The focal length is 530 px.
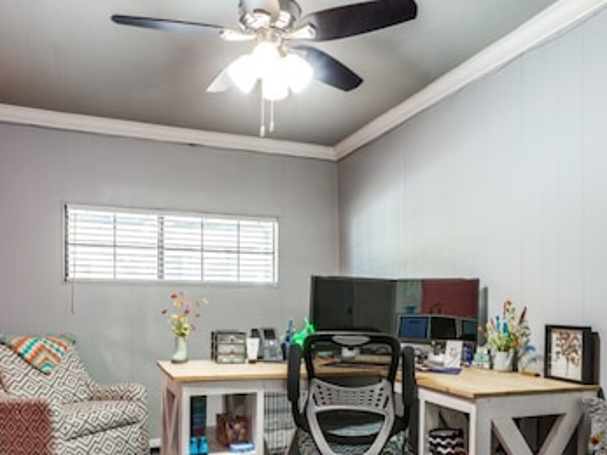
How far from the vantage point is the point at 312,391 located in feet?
7.99

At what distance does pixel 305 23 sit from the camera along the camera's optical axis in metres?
2.31

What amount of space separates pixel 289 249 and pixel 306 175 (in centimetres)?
70

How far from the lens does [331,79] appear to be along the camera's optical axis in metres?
2.76

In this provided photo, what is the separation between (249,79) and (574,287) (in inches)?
69.8

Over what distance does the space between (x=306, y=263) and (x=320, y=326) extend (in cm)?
179

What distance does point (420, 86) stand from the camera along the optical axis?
3614 mm

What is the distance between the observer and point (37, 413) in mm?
3049

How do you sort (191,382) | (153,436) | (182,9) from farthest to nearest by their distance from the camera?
(153,436) → (182,9) → (191,382)

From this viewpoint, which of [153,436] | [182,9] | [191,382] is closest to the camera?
[191,382]

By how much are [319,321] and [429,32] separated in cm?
167

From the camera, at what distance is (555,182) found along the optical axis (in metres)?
2.60

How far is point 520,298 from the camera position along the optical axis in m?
2.74

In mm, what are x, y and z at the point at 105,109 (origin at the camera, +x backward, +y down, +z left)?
(-4138, -837, 1442)

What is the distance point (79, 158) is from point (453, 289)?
305cm

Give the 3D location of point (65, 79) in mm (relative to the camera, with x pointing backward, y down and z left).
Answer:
(-3622, -911, 1504)

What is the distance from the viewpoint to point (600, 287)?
230cm

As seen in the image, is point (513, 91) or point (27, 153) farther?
point (27, 153)

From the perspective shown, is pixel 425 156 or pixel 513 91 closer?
pixel 513 91

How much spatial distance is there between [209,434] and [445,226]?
1.92m

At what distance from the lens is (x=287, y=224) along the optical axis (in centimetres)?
486

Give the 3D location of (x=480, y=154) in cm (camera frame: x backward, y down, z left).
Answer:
(-315, -41, -104)

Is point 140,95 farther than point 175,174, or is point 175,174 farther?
point 175,174
